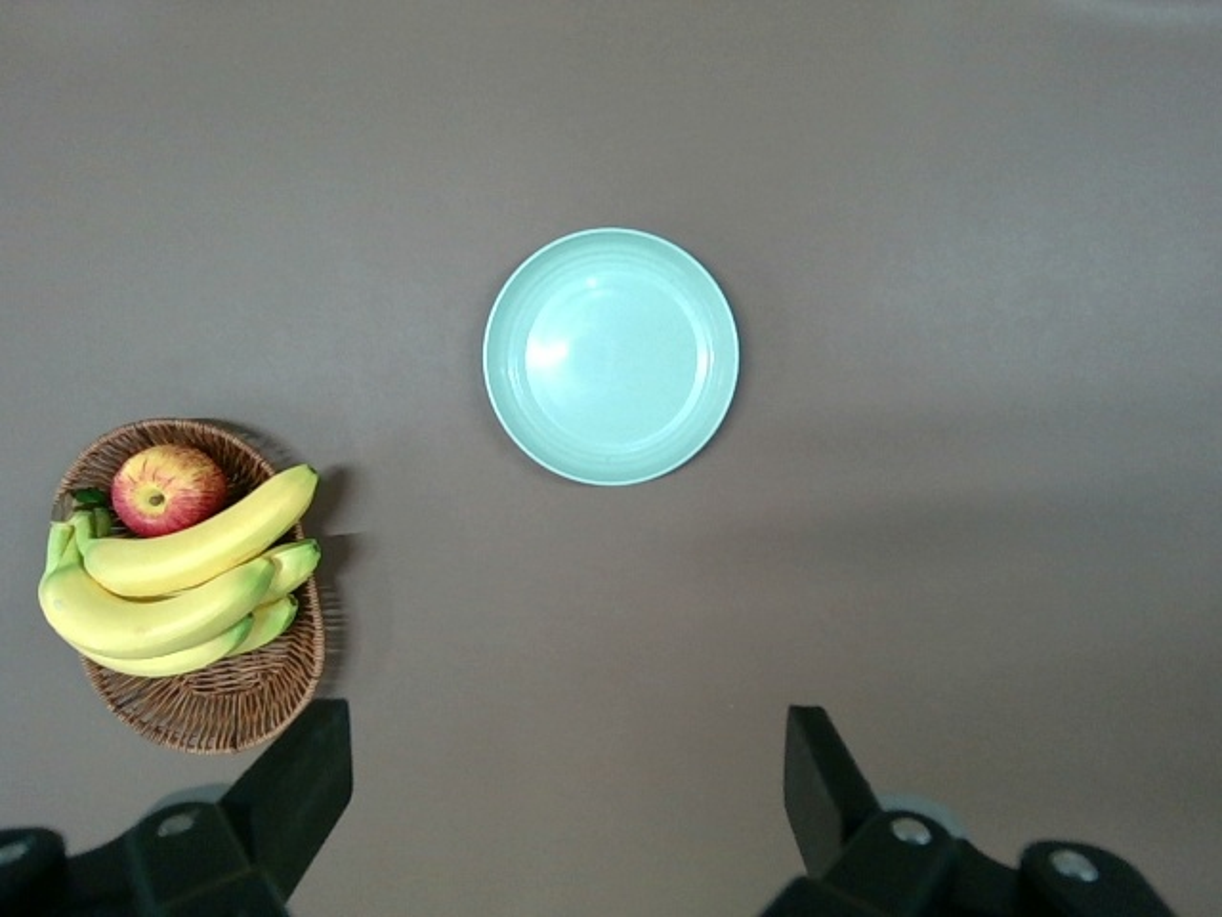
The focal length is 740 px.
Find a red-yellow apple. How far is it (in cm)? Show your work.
Pixel: (168, 488)
Opposite edges: (147, 448), (187, 527)
Apparent span = √((187 - 147)² + (527 - 448)²) = 89 px
True span ≈ 6.5 cm
Depth = focal length × true span / apparent span = 740 × 6.5 / 89 = 54.0 cm
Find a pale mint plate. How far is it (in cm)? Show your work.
Pixel: (611, 356)
Opposite edges: (611, 228), (611, 486)
Apparent span = 486 - 228 = 258 px
True span ≈ 20.0 cm
Depth = focal length × true span / apparent span = 740 × 20.0 / 258 = 57.4 cm
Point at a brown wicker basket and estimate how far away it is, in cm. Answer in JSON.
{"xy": [210, 698], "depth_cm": 62.3}
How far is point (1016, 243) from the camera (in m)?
0.587
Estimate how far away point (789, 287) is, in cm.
59.3
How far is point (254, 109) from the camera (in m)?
0.581
